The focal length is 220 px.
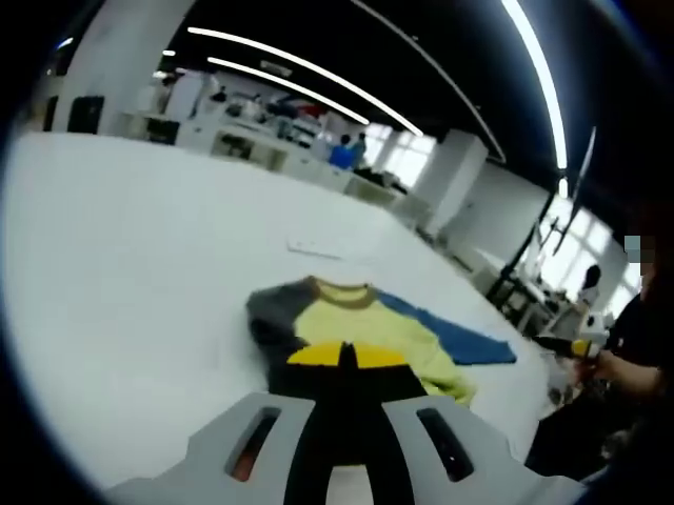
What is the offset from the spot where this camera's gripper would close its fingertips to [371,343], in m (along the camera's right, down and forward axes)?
(0.038, 0.083, 0.163)

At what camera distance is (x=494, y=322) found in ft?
1.859

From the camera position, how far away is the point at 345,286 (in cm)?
39.5

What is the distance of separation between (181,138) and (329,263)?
202.2 cm

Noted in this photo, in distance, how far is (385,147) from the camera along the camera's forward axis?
5.661m

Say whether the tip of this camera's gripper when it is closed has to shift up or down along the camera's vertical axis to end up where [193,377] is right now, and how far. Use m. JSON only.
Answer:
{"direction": "down", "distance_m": 0.068}

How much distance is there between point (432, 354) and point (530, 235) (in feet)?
2.828

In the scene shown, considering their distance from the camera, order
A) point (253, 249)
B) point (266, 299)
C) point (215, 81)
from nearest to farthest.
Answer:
point (266, 299), point (253, 249), point (215, 81)

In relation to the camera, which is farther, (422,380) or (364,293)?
(364,293)

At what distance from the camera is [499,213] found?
3.771 meters

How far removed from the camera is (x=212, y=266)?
0.280 m

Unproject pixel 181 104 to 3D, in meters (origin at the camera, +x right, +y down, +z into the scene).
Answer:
(-1.502, -1.302, 1.311)

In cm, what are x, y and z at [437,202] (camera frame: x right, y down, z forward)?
(175.5, -84.9, 398.0)

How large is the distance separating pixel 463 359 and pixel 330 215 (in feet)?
1.881

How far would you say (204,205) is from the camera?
410 mm

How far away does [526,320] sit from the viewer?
5.149 ft

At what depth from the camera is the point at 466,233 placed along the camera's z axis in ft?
14.008

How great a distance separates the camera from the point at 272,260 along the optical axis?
36.7 cm

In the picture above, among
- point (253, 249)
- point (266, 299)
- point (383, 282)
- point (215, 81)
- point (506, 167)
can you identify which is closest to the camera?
point (266, 299)

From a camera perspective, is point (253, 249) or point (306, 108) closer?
point (253, 249)

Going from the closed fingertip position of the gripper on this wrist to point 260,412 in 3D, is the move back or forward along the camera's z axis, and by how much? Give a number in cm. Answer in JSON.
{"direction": "back", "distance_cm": 7.2}

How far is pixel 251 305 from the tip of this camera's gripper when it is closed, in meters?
0.159

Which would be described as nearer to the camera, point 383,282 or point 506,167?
point 383,282

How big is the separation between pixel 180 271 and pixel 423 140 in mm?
5668

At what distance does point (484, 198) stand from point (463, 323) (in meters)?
4.643

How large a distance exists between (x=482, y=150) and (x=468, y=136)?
466mm

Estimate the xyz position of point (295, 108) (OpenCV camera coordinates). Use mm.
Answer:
(-1321, -3617, 4966)
